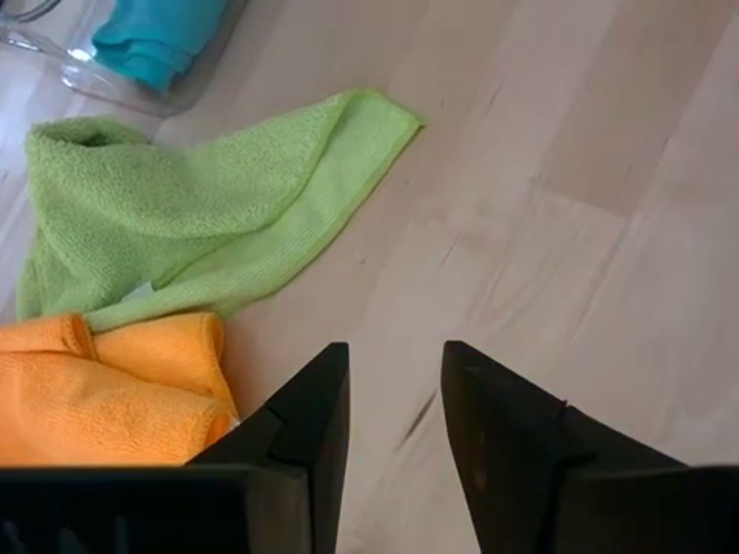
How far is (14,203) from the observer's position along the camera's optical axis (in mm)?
354

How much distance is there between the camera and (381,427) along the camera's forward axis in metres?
0.238

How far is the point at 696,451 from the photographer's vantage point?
7.87 inches

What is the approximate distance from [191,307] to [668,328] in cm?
22.8

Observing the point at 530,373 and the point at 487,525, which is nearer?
the point at 487,525

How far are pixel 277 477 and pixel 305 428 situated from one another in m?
0.019

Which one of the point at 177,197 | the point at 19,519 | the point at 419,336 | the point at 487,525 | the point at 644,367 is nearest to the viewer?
the point at 19,519

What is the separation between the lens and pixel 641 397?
0.689 ft

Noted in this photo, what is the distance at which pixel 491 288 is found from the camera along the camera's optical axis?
23.9 cm

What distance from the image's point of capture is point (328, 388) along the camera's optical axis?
0.081m

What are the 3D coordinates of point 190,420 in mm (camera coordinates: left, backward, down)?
(81, -220, 65)

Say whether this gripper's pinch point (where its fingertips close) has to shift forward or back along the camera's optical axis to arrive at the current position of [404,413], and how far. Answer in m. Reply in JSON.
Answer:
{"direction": "forward", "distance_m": 0.127}

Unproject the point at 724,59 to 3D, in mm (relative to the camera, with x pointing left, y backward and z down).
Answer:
(-160, -233, -98)

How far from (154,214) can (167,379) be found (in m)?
0.089

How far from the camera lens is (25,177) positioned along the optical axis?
35.7cm

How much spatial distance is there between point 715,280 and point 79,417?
29.1cm

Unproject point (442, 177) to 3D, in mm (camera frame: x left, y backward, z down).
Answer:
(-37, -260, -51)

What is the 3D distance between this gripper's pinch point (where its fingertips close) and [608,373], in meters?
0.145

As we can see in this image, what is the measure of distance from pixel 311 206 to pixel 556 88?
138 mm

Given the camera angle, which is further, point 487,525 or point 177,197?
point 177,197

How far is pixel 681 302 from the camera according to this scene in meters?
0.214

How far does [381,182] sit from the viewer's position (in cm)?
26.9

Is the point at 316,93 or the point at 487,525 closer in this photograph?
the point at 487,525

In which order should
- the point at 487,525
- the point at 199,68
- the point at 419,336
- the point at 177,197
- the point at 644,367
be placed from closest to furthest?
the point at 487,525 < the point at 644,367 < the point at 419,336 < the point at 177,197 < the point at 199,68

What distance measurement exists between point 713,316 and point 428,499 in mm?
142

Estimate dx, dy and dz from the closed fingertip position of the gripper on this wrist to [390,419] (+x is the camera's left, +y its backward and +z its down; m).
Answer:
(-0.005, -0.128, 0.048)

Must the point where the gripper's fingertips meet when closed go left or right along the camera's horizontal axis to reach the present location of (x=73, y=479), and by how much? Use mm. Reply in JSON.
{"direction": "left", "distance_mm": 25}
